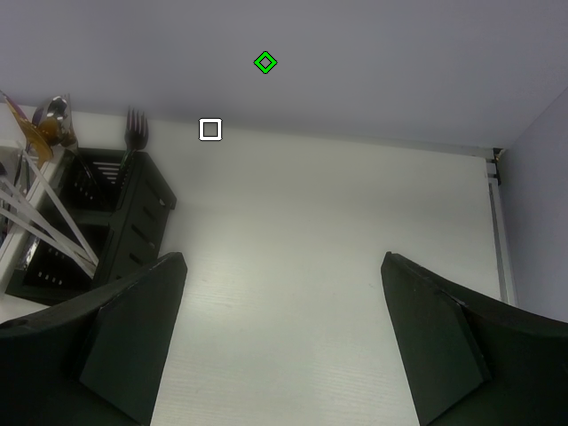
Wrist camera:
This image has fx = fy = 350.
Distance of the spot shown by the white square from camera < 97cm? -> Yes
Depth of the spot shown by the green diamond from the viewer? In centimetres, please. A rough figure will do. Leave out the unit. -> 49
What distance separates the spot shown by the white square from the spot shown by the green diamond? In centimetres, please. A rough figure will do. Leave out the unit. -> 17
